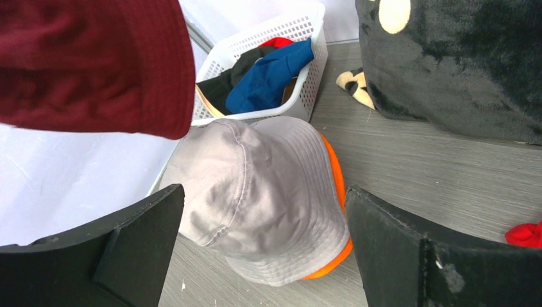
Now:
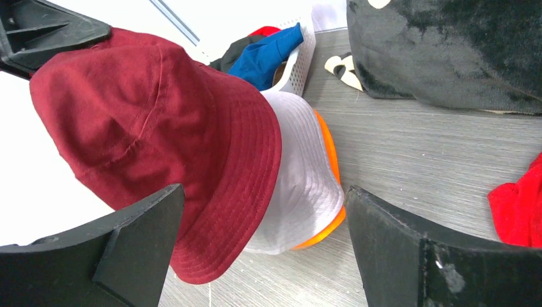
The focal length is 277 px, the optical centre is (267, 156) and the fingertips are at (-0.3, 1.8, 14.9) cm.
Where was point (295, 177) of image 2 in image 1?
[300, 210]
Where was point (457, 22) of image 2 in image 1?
[476, 54]
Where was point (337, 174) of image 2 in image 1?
[343, 201]
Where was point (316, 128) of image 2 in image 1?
[323, 156]
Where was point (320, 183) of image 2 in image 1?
[325, 217]
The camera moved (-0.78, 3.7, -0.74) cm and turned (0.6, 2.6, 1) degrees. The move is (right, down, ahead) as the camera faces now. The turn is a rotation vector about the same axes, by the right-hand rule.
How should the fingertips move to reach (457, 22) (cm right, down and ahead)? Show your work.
Match in image 1: (476, 54)
Lens distortion: small
Without the rotation = (476, 54) rotated by (-0.6, -2.6, -1) degrees = (454, 57)
Shift in y = 57 − 22 = 35 px
Pixels from centre = 57 − 156 = -99 px
Depth = (focal length × move down − pixels from centre × move ahead) ÷ shift = (277 × 3.7 − (-99) × (-0.74)) ÷ 35 = (1024.9 − 73.26) ÷ 35 = 951.64 ÷ 35 = 27.2 cm
Right of the camera ≈ 18.9 cm
Down from the camera ≈ -13.4 cm
From the fingertips = (right, down, depth) − fingertips = (18.9, -13.4, 27.2) − (-0.3, 1.8, 14.9) = (19.2, -15.2, 12.3) cm
Is that point where the fingertips would close? no
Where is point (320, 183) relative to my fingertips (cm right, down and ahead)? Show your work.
Match in image 1: (325, 217)
Lens distortion: small
Without the rotation = (325, 217) rotated by (-0.6, -2.6, -1) degrees = (313, 219)
Shift in y = 219 − 183 = 36 px
Pixels from centre = 219 − 156 = 63 px
Depth = (focal length × move down − pixels from centre × move ahead) ÷ shift = (277 × 3.7 − 63 × (-0.74)) ÷ 36 = (1024.9 − (-46.62)) ÷ 36 = 1071.52 ÷ 36 = 29.8 cm
Right of the camera = (x − centre x) × depth ÷ focal length = (320 − 267) × 29.8 ÷ 277 = 5.7 cm
Down from the camera = (y − centre y) × depth ÷ focal length = (183 − 156) × 29.8 ÷ 277 = 2.9 cm
From the fingertips = (right, down, depth) − fingertips = (5.7, 2.9, 29.8) − (-0.3, 1.8, 14.9) = (6.0, 1.1, 14.9) cm
Is that point where the fingertips would close? no
